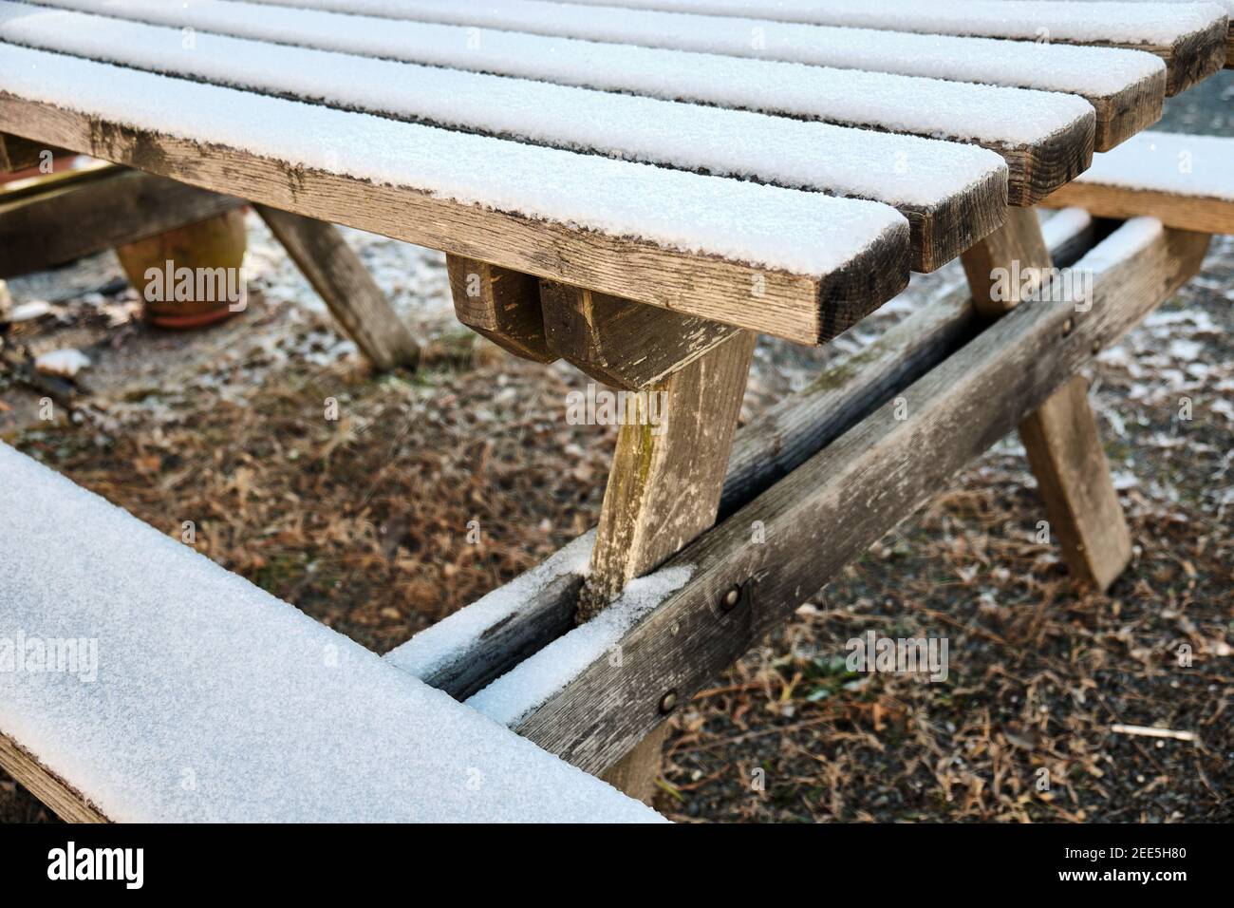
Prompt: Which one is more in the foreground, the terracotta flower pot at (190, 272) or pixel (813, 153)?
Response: pixel (813, 153)

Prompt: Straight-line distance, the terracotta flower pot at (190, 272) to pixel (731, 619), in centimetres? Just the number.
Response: 231.3

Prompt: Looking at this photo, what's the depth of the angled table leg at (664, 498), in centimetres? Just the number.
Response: 203.8

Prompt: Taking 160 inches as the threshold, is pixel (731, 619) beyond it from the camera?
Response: no

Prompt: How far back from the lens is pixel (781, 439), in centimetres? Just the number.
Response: 229.3

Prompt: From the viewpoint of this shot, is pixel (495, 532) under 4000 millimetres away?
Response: yes

